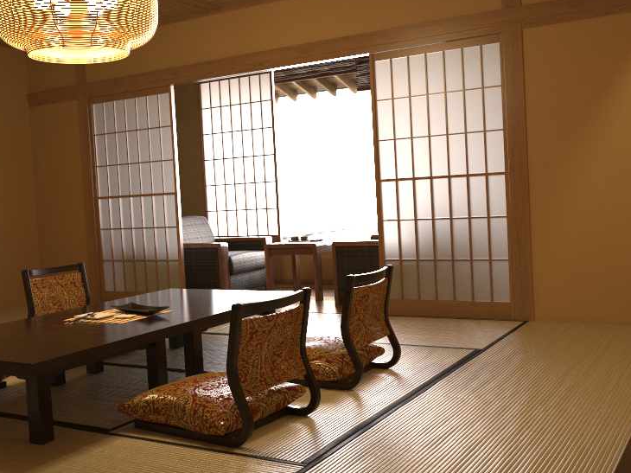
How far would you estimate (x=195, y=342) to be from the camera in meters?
3.87

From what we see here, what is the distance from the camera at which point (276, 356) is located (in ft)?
9.98

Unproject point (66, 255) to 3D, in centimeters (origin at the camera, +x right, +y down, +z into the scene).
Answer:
(-242, 19, 735)

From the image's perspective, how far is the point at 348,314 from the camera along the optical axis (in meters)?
3.61

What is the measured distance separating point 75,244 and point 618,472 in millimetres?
5980

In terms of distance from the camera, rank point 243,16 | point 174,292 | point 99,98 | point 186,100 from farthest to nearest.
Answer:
point 186,100, point 99,98, point 243,16, point 174,292

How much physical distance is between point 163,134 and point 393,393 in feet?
24.8

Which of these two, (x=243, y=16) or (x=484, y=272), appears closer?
(x=243, y=16)

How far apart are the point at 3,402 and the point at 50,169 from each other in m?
4.11

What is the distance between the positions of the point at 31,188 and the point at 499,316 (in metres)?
4.71

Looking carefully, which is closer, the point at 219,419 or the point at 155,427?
the point at 219,419

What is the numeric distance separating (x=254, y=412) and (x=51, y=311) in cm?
245

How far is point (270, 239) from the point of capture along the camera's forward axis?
24.9 ft

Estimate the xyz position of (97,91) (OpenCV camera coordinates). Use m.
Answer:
(-2.02, -1.34, 6.99)

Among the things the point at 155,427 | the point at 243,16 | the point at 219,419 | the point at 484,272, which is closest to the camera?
the point at 219,419

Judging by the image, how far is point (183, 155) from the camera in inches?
342

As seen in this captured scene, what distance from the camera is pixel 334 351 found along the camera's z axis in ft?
12.5

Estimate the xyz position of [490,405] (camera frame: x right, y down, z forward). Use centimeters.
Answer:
(74, 71, 330)

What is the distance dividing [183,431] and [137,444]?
186mm

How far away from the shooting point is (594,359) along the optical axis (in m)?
4.04

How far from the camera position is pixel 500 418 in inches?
122

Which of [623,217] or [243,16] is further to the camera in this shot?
[243,16]

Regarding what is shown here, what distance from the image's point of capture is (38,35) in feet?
11.3
